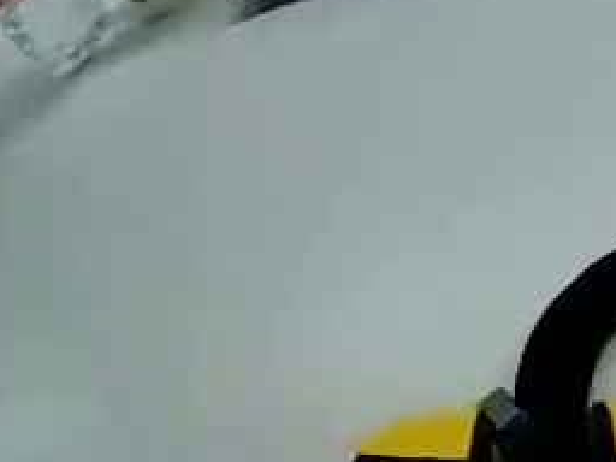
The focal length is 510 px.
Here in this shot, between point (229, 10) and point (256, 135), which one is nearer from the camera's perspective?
point (256, 135)

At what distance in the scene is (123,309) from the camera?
0.183m

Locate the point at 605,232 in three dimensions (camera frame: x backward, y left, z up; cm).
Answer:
(-12.9, -8.5, -0.1)

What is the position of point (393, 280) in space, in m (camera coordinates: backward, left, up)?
(-0.148, -0.025, -0.014)

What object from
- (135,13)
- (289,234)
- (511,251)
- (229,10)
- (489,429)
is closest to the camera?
(489,429)

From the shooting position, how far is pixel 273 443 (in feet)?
0.463

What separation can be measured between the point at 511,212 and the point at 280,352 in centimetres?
8.2

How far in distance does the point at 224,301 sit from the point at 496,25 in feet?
0.472

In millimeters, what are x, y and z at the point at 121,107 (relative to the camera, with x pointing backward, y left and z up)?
(-239, 98, 56)

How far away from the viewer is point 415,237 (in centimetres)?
15.2

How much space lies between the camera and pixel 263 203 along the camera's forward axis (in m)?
0.178

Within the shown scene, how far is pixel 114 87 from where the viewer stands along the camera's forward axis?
0.250m

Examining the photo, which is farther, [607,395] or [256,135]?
[256,135]

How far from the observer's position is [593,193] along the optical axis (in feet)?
0.444

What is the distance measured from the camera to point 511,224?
0.463 ft

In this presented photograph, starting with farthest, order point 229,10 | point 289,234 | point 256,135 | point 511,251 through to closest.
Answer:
point 229,10, point 256,135, point 289,234, point 511,251

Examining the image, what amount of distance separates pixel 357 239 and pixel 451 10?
10.6cm

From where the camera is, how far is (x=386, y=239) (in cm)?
15.5

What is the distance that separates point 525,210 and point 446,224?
0.080 ft

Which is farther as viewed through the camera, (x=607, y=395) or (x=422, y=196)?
(x=422, y=196)

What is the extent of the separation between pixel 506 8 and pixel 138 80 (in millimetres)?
180

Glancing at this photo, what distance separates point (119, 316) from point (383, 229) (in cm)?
10.6

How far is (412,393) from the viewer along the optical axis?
5.20 inches
